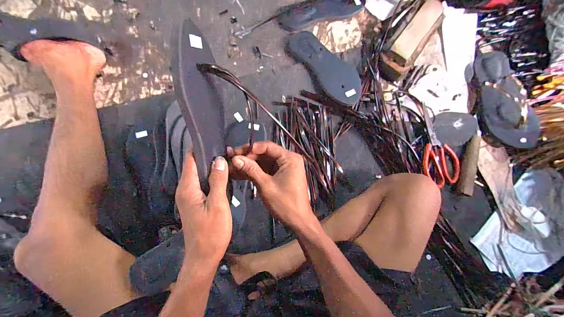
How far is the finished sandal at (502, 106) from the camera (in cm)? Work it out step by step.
Edge pixels: (480, 53), (523, 148)
Real size ≈ 26.3 cm
Apparent size = √((523 - 480)² + (148 - 53)²) = 104 px
Focal length ≈ 240 px
Depth = focal length × real size / apparent size = 240 × 26.3 / 104 = 60.7 cm
